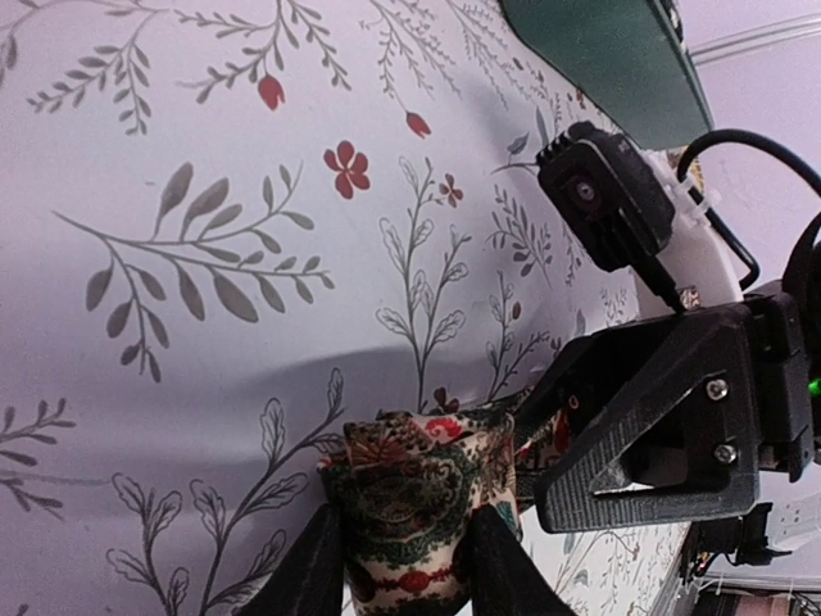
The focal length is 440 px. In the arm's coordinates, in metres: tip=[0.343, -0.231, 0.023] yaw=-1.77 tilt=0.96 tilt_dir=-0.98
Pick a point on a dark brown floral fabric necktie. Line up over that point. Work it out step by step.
Dark brown floral fabric necktie: pixel (408, 478)
Going straight down, the gripper lands at: (408, 523)
Error right in the image ≈ -0.007 m
Error up in the image ≈ 0.013 m
Image right, in the arm's axes = (cos(yaw), sin(yaw)) = (cos(-1.77), sin(-1.77)) = (-0.198, -0.980)
Image up, in the arm's axes = (-sin(yaw), cos(yaw)) = (0.980, -0.198)
Move = error right * image right + error up * image up = -0.007 * (-0.198, -0.980) + 0.013 * (0.980, -0.198) = (0.014, 0.004) m
Target = tip + move = (0.343, -0.231) + (0.014, 0.004) = (0.357, -0.227) m
Distance to move = sqrt(0.014^2 + 0.004^2) = 0.015 m
Already lined up (within 0.02 m)? 0.015 < 0.02, so yes
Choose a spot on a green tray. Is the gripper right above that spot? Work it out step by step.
Green tray: pixel (617, 48)
Going straight down, the gripper lands at: (408, 523)
Error right in the image ≈ 0.143 m
Error up in the image ≈ 0.218 m
Image right, in the arm's axes = (cos(yaw), sin(yaw)) = (cos(-1.77), sin(-1.77)) = (-0.198, -0.980)
Image up, in the arm's axes = (-sin(yaw), cos(yaw)) = (0.980, -0.198)
Move = error right * image right + error up * image up = 0.143 * (-0.198, -0.980) + 0.218 * (0.980, -0.198) = (0.185, -0.183) m
Target = tip + move = (0.343, -0.231) + (0.185, -0.183) = (0.528, -0.414) m
Distance to move = sqrt(0.185^2 + (-0.183)^2) = 0.260 m
Lined up (within 0.02 m)? 0.260 >= 0.02, so no
